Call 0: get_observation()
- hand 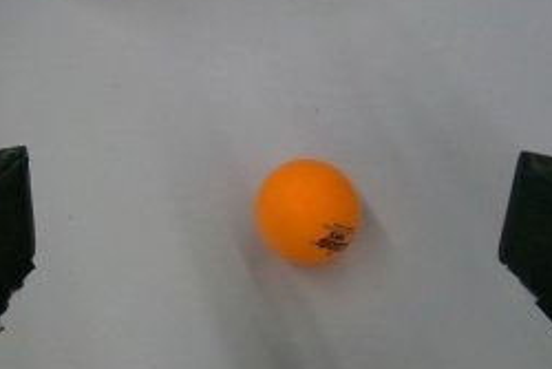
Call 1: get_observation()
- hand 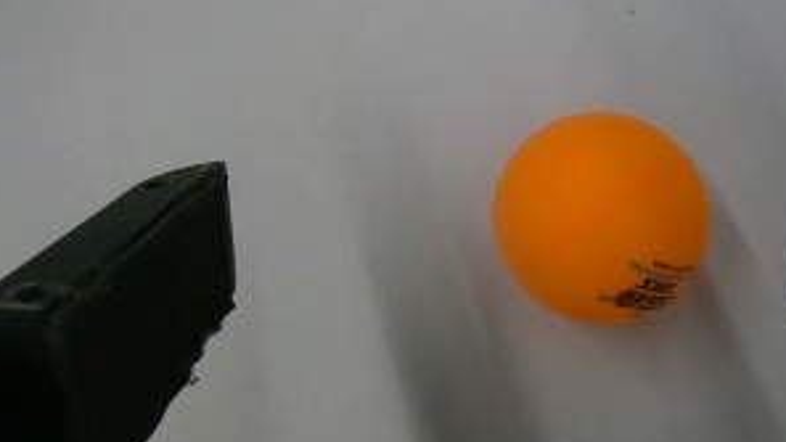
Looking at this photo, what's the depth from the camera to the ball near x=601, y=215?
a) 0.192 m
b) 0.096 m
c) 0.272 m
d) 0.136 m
b
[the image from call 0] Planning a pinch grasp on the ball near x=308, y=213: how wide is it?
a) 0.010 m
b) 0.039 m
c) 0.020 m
b
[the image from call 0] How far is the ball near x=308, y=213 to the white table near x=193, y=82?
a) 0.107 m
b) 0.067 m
a
